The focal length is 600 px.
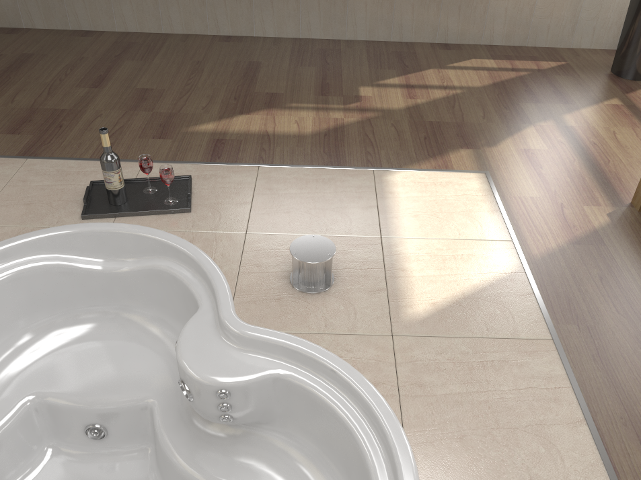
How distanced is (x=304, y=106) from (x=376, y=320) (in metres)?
1.59

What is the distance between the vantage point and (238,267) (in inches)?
80.6

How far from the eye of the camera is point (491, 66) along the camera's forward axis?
3.65m

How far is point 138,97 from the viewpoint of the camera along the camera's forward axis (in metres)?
3.14

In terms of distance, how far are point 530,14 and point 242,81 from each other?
1953 mm

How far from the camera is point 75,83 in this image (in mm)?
3255

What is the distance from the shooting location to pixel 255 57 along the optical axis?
3654 millimetres

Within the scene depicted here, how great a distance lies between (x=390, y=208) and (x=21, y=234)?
1.37 m

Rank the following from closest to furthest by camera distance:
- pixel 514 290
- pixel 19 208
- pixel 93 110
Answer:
pixel 514 290 < pixel 19 208 < pixel 93 110

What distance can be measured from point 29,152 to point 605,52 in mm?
3515

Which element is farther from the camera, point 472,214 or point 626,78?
point 626,78

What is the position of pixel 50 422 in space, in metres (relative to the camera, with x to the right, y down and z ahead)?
(-0.96, 0.65, 2.13)

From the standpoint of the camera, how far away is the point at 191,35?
3.93 meters

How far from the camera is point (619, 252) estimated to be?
2.17 meters

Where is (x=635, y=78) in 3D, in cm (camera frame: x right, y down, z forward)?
(188, -97, 352)

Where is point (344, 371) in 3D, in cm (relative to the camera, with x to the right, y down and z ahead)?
(7, 37, 167)

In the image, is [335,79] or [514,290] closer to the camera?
[514,290]

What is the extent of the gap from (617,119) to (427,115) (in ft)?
3.30

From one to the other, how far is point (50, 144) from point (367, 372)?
1.87 m

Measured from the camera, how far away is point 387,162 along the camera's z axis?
2.66 meters

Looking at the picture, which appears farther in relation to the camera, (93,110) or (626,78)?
(626,78)

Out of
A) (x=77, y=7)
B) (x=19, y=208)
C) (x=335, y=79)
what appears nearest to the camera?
(x=19, y=208)

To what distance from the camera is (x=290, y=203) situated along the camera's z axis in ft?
7.79
